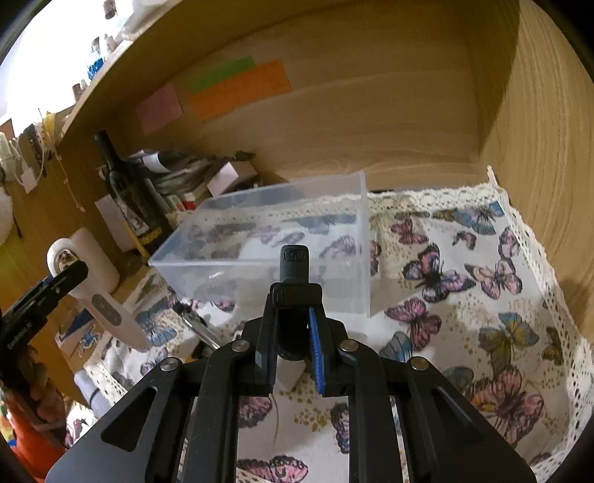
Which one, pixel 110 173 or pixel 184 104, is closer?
pixel 110 173

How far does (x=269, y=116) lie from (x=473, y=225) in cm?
37.3

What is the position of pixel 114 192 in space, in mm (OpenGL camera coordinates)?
(-325, 100, -322)

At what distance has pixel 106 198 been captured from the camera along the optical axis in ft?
1.268

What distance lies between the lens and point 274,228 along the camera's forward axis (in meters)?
0.370

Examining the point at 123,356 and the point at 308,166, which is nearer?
the point at 123,356

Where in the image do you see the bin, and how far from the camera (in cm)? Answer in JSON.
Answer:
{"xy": [275, 238], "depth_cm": 34.8}

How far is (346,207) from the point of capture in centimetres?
34.9

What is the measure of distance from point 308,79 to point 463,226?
0.324 meters

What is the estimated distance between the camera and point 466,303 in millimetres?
169

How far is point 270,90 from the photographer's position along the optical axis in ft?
1.083

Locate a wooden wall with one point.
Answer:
[550,149]

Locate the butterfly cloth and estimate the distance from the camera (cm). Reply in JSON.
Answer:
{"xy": [464, 297], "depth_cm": 17.4}

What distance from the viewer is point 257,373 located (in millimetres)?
66

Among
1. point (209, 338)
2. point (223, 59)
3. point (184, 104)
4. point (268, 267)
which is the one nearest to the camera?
point (268, 267)

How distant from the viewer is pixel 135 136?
0.449m

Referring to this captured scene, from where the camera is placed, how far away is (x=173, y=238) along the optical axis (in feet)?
0.953

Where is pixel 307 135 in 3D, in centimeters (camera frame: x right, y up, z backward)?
(2.9, 19.6, -37.0)

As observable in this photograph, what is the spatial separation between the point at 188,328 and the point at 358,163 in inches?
14.65

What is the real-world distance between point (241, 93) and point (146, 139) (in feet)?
0.978
